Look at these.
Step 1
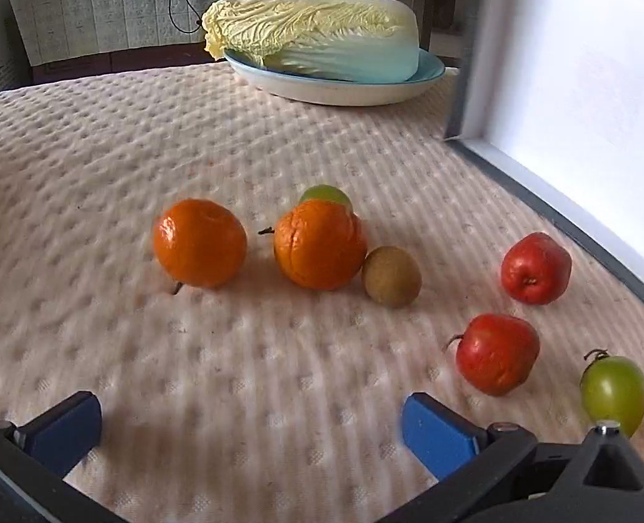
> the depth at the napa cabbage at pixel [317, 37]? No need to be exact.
approximately 367 millimetres
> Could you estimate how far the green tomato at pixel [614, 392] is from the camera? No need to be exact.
approximately 149 millimetres
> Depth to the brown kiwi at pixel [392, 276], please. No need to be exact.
approximately 191 millimetres
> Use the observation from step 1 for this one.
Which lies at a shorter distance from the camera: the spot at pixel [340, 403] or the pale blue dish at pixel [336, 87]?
the spot at pixel [340, 403]
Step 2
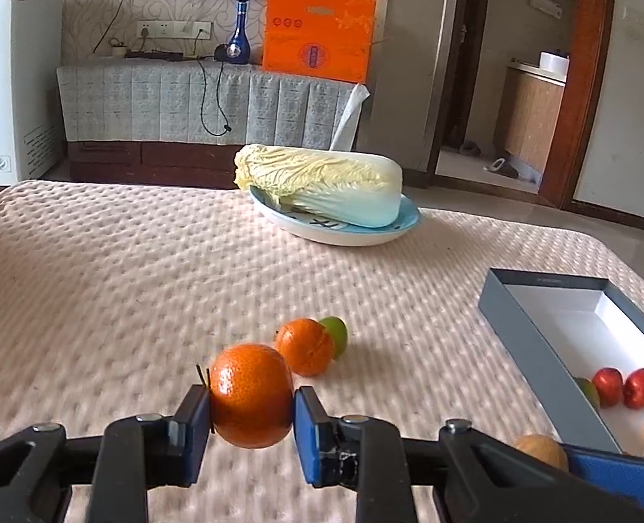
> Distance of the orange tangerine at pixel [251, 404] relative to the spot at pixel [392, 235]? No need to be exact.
approximately 378 millimetres
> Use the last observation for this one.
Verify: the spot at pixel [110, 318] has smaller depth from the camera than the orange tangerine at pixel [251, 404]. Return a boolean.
false
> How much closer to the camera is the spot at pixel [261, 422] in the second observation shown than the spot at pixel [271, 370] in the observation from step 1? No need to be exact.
26 millimetres
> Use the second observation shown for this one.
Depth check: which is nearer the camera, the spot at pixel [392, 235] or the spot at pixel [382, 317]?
the spot at pixel [382, 317]
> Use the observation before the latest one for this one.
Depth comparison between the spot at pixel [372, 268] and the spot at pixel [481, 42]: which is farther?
the spot at pixel [481, 42]
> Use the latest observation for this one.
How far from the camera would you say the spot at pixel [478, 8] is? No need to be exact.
approximately 3080 millimetres
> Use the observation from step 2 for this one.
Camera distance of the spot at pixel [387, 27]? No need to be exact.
approximately 1992 millimetres
